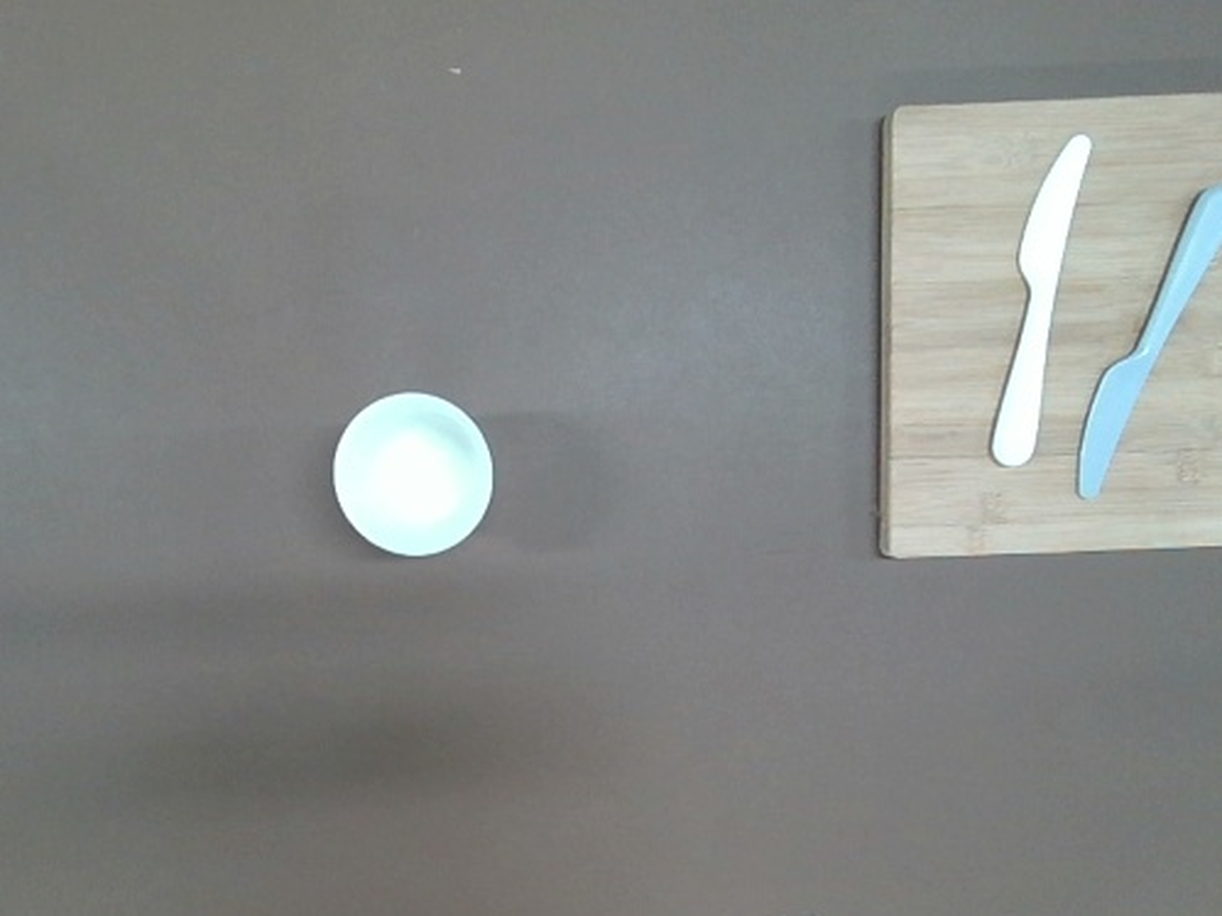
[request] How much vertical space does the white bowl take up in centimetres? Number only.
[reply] 6.8
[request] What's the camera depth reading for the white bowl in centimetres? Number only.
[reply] 49.3
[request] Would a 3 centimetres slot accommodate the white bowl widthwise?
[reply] no
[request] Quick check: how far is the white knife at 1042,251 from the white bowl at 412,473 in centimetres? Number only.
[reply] 35.3
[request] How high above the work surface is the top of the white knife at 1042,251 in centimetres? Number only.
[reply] 1.6
